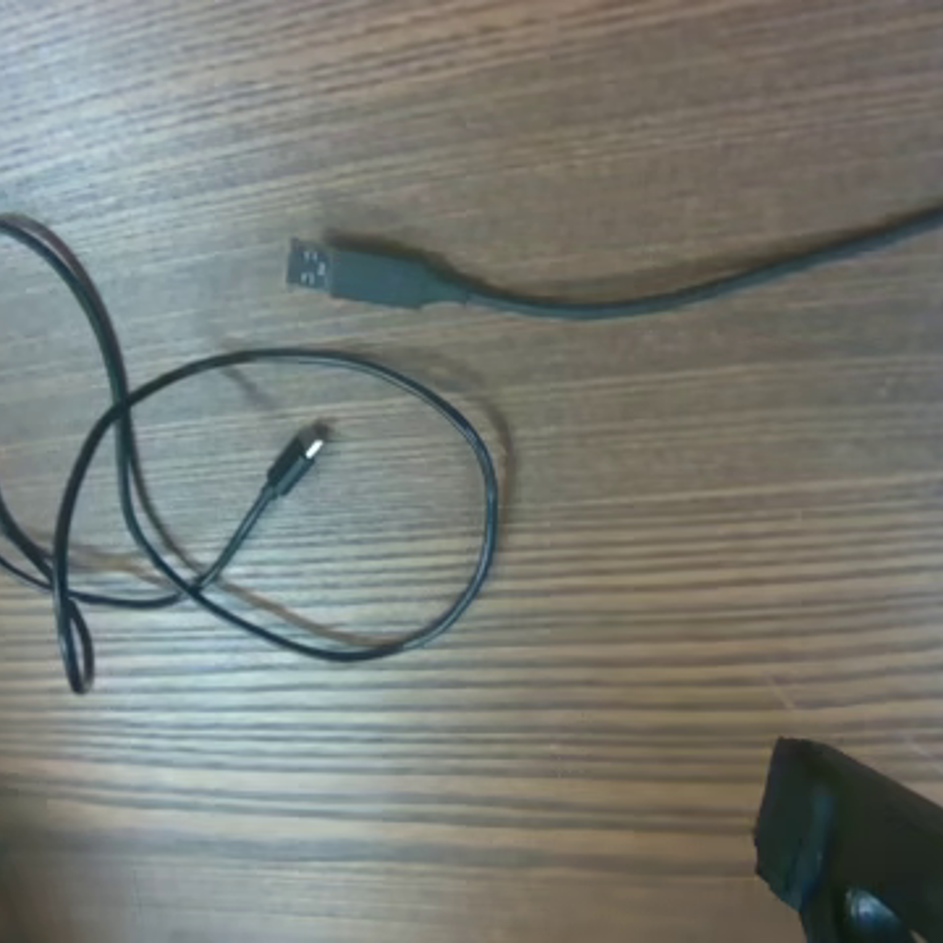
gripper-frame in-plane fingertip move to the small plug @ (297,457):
left: 24 mm, down: 32 mm
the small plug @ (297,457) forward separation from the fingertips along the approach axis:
163 mm
